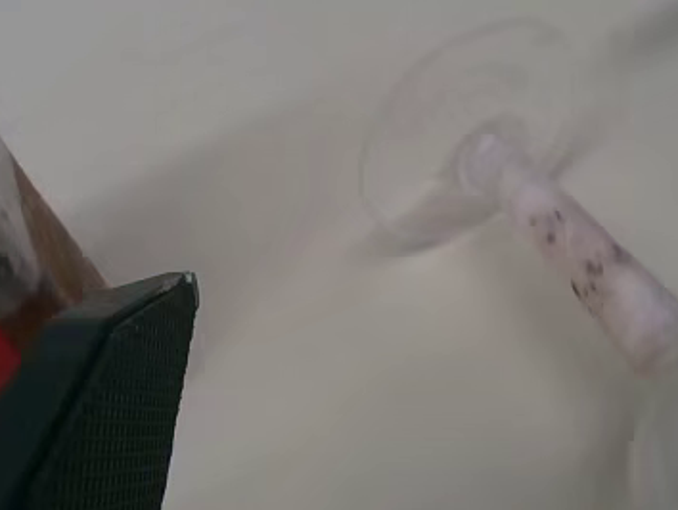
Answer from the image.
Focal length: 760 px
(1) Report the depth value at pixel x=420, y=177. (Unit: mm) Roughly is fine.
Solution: 226
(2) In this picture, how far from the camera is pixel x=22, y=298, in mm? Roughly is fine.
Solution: 150
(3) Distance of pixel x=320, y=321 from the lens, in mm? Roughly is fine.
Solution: 203
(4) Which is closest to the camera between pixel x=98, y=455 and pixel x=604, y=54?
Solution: pixel x=98, y=455
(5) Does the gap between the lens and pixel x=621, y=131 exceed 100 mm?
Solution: Yes
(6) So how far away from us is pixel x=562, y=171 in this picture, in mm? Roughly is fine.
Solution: 216
